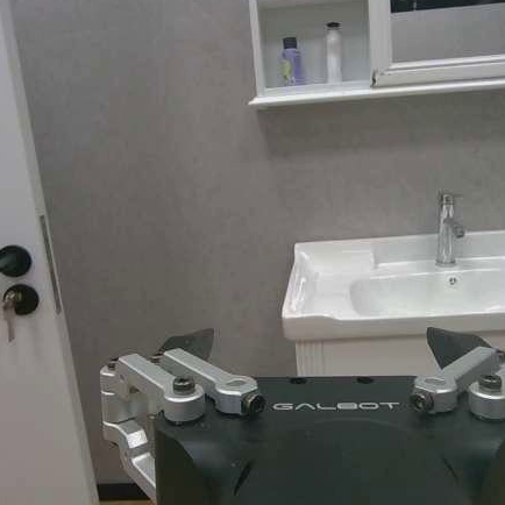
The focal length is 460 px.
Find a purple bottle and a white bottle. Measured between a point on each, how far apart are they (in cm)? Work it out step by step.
Purple bottle: pixel (293, 77), depth ≈ 104.3 cm
White bottle: pixel (333, 28), depth ≈ 102.4 cm
Difference in the image plane ≈ 13.7 cm
Depth difference = 104.3 - 102.4 = 1.9 cm
Straight-line distance = √(difference in the image plane² + depth difference²) = √(13.7² + 1.9²) = 13.8 cm
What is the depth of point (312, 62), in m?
1.056
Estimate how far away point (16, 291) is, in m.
0.684
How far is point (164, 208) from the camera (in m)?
1.165
